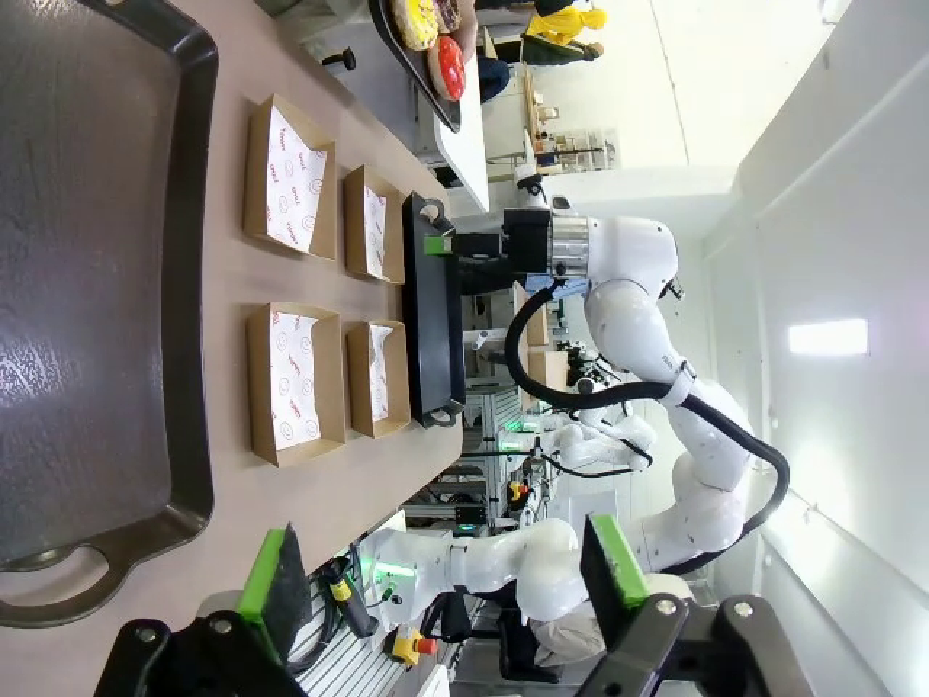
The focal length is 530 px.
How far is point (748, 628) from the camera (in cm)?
7.6
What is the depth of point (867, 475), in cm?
201.6
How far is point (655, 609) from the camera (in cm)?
8.6
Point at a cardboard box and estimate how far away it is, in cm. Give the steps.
Position in the image: (327, 330)
Opposite edges: (293, 304), (299, 463)
Apparent span = √((299 − 293)² + (463 − 304)²) = 159 px
Real span ≈ 15.9 cm
Depth = focal length × real span / apparent span = 530 × 15.9 / 159 = 53.0 cm
